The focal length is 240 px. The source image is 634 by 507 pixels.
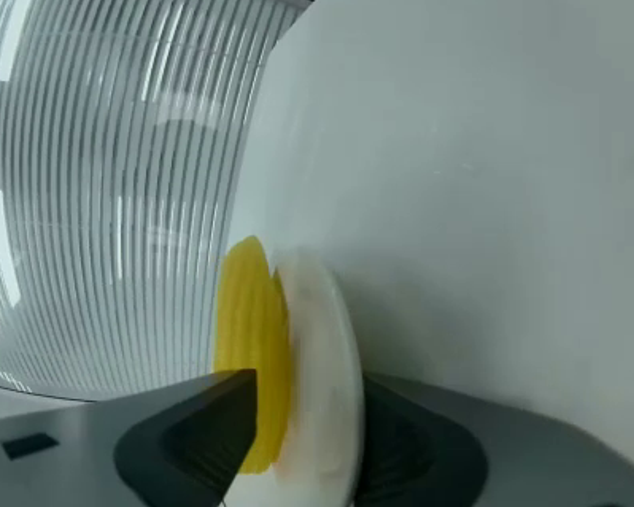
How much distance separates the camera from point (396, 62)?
0.323 feet

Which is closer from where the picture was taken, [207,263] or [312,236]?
[312,236]

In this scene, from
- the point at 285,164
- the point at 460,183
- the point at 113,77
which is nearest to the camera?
the point at 460,183

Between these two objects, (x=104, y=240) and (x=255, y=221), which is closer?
(x=255, y=221)

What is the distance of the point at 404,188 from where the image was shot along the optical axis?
3.71 inches

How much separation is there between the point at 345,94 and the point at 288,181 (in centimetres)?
9.1

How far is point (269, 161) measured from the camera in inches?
10.29

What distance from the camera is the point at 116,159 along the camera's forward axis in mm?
329

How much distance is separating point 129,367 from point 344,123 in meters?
0.739

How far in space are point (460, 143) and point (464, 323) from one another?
5.9 cm

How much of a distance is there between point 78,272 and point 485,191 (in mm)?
619

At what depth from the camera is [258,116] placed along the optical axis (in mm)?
355

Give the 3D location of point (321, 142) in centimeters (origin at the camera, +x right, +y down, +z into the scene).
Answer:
(0.4, -7.8, 15.9)

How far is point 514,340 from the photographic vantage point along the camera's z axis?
0.177 feet

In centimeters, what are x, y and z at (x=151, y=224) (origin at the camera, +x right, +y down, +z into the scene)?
(-31.9, -5.7, 40.3)

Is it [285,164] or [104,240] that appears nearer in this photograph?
[285,164]

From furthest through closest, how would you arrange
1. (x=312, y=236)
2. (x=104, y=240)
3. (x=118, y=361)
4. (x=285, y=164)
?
1. (x=118, y=361)
2. (x=104, y=240)
3. (x=285, y=164)
4. (x=312, y=236)

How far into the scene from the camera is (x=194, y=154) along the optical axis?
388 mm

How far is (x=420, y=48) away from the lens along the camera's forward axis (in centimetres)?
8.5

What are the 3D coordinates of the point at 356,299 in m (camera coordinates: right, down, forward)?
(0.020, 0.023, 0.120)

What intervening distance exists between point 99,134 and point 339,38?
42.1 cm

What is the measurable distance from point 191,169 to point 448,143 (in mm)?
440

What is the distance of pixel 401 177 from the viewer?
3.78 inches
